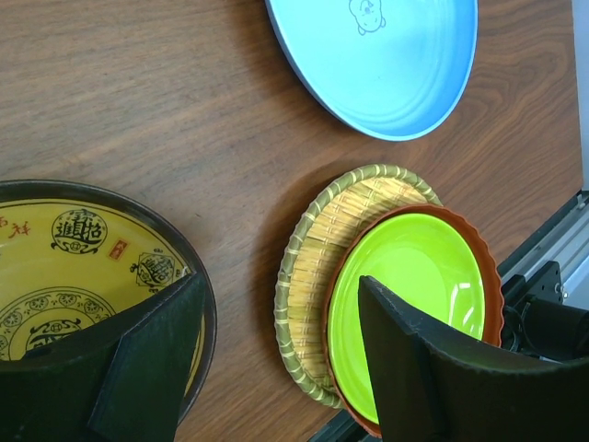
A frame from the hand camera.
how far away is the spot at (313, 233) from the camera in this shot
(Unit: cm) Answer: Its depth is about 22.8 centimeters.
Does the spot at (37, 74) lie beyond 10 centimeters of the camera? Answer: Yes
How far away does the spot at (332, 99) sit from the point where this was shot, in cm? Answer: I'd estimate 24.2 centimeters.
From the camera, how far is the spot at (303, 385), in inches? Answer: It's 9.0 inches away.
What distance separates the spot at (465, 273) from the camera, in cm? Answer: About 28.8 centimeters from the camera.
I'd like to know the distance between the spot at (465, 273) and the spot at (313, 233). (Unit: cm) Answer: It comes to 14.3 centimeters.
